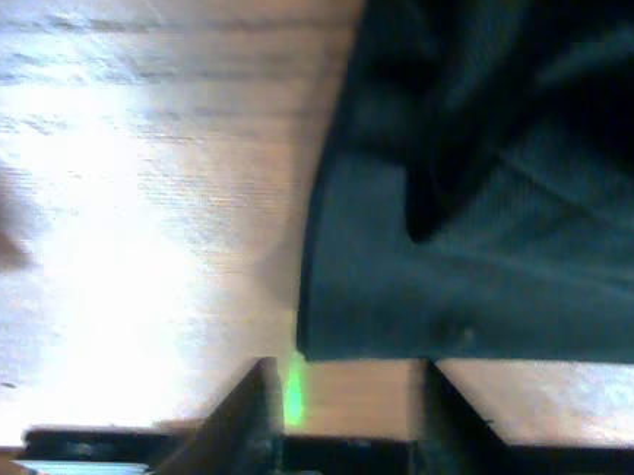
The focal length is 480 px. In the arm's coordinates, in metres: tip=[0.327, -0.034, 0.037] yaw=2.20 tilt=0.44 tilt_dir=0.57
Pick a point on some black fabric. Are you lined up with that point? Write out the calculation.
Black fabric: at (563, 218)
Going straight down, the gripper lands at: (352, 209)
Gap right in the image ≈ 0.052 m
Gap up in the image ≈ 0.004 m
Image right, in the arm's axes = (cos(yaw), sin(yaw)) = (cos(2.20), sin(2.20)) = (-0.589, 0.808)
Image up, in the arm's axes = (-sin(yaw), cos(yaw)) = (-0.808, -0.589)
Move = gap right · image right + gap up · image up = 0.052 · (-0.589, 0.808) + 0.004 · (-0.808, -0.589) = (-0.034, 0.040) m
New position = tip + move = (0.327, -0.034) + (-0.034, 0.040) = (0.293, 0.006) m
Length of the move = √((-0.034)² + 0.040²) = 0.052 m
Lined up (within 0.02 m)? 0.052 ≥ 0.02, so no
